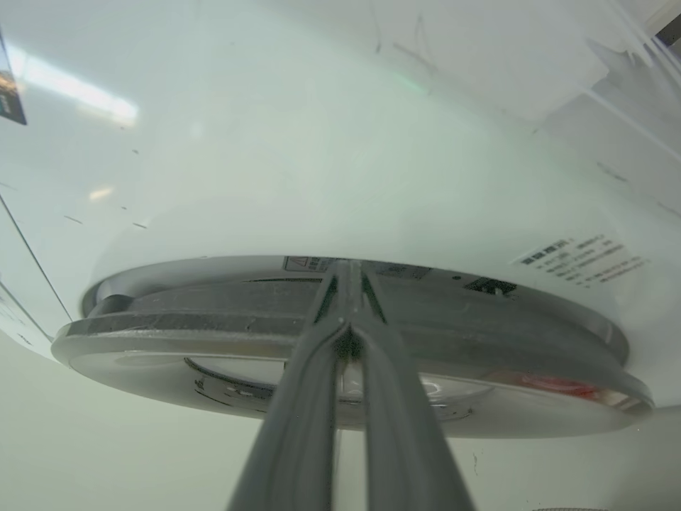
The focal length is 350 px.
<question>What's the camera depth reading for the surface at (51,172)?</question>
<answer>13.1 cm</answer>
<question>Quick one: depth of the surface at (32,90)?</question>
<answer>10.2 cm</answer>
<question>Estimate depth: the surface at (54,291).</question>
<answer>22.8 cm</answer>
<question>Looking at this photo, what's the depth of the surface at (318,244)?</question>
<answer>15.7 cm</answer>
